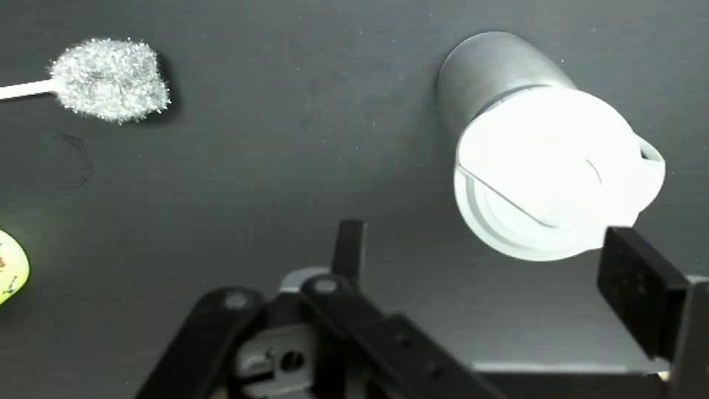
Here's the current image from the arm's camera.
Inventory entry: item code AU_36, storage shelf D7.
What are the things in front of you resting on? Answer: A dark, flat surface
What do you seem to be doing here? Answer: Possibly reaching for something on the table
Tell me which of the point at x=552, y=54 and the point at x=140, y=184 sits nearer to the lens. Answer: the point at x=552, y=54
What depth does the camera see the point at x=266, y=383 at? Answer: about 0.117 m
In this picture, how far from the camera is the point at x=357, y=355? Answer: about 0.094 m
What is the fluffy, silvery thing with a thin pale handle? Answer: A small duster or brush
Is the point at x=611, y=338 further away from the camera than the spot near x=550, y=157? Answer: yes
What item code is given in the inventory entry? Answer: The item code is AU_36.
